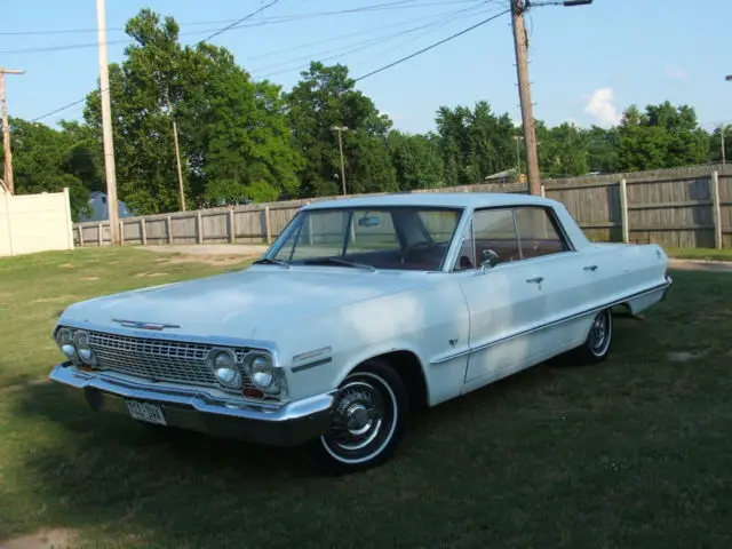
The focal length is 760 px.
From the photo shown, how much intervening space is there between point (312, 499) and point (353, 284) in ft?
4.25

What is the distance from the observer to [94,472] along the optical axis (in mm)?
4320

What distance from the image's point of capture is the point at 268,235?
28.9 metres

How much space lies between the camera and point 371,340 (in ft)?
13.1

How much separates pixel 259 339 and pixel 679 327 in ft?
17.7

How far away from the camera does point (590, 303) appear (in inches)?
230

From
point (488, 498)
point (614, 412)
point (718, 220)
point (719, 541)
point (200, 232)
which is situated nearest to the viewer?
point (719, 541)

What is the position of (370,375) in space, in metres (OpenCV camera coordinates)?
(0.02, 0.54, 4.10)

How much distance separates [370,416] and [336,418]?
0.82 ft

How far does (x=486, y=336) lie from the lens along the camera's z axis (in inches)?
187

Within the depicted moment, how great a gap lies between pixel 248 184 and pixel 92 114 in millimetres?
12431

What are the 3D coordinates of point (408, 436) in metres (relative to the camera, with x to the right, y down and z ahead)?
(0.26, 1.00, 4.71)

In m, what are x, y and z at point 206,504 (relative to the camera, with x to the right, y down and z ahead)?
(-0.80, 1.15, 3.81)

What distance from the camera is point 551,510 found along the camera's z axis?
11.5 ft

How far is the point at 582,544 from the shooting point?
3.18 m

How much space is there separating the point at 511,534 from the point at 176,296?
7.65 ft

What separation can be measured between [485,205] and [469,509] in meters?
2.34

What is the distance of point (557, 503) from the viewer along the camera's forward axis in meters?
3.59

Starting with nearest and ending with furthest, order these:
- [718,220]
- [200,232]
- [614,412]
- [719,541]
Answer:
[719,541], [614,412], [718,220], [200,232]

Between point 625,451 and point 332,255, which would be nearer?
point 625,451

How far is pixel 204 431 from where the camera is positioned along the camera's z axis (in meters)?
3.82

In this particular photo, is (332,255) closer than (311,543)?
No

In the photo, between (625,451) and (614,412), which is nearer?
(625,451)
